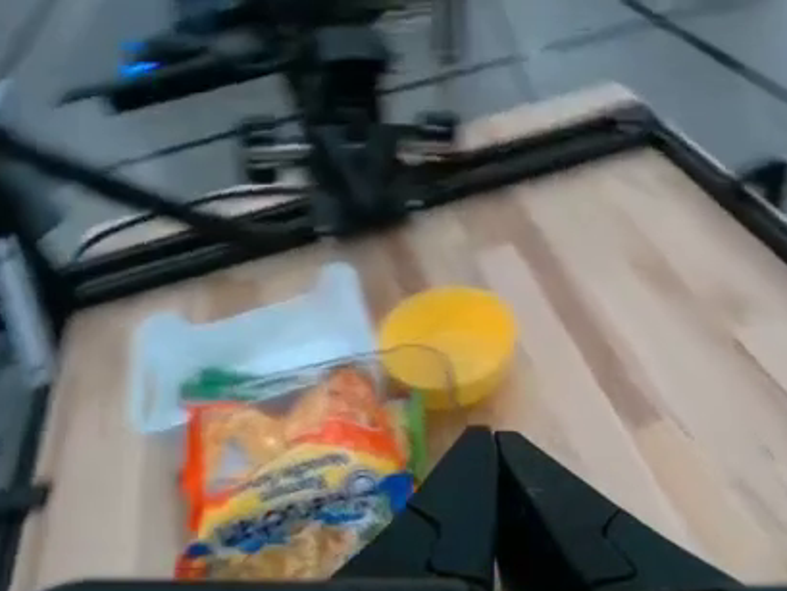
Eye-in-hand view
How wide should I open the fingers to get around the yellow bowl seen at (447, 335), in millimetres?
Maybe 111 millimetres.
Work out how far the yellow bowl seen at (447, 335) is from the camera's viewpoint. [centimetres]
Looks like 56.6 centimetres.
